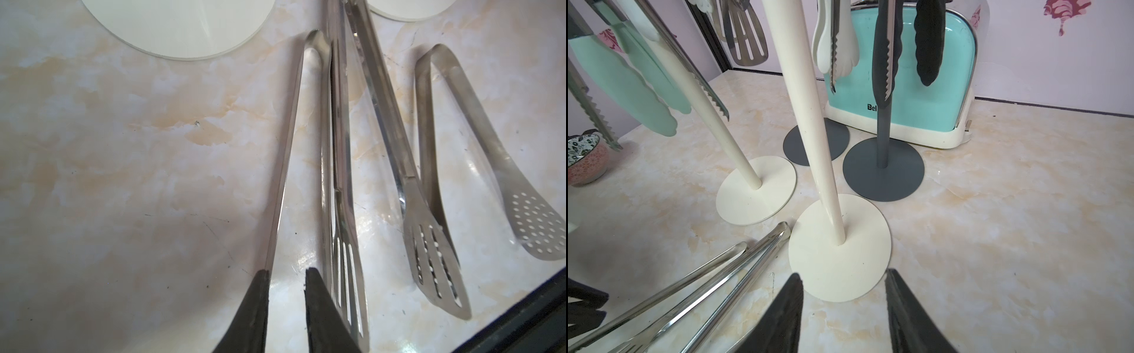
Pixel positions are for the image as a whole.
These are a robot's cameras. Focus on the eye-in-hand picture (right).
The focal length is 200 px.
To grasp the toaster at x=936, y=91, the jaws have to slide right.
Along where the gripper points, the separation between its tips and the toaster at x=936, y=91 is 24.5 cm.
